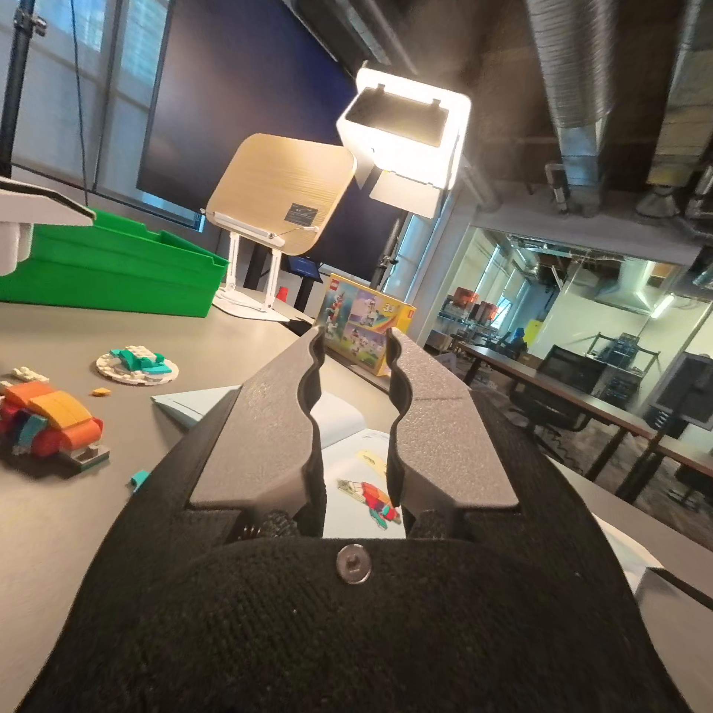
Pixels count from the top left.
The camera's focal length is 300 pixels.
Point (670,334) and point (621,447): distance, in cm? about 189.8 centimetres
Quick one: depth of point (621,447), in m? about 4.400 metres
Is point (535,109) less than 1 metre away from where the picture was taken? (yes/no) no
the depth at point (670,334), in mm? about 4568 millimetres
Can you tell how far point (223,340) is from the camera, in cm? about 44.1 centimetres
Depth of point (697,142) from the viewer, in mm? about 2374 millimetres
